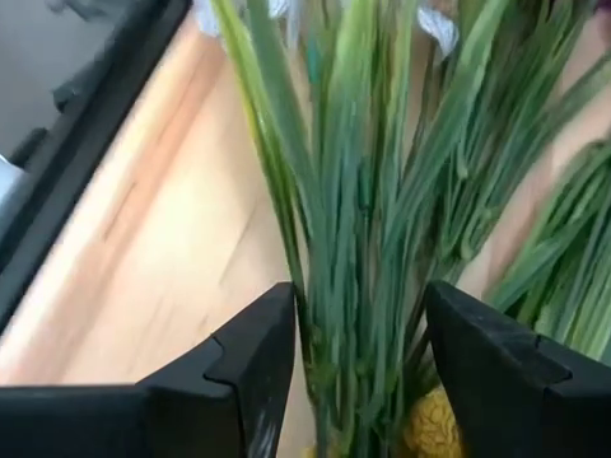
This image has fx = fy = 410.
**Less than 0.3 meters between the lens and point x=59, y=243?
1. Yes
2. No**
1.

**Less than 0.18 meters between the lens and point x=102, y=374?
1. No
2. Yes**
2.

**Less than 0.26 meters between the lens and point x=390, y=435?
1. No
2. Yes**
2.

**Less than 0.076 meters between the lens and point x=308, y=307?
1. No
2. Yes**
1.

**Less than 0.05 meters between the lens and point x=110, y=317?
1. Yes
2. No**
2.

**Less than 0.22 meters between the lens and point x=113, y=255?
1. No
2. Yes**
2.

